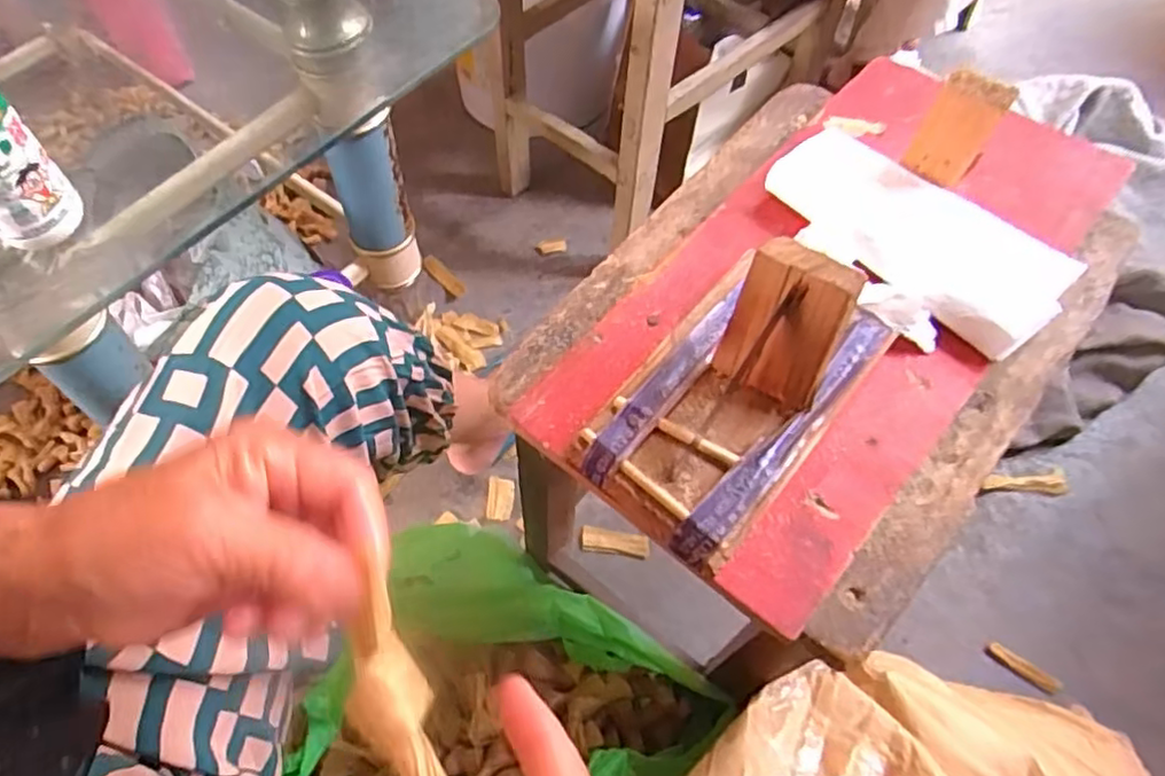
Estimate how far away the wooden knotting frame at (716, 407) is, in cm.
32.2
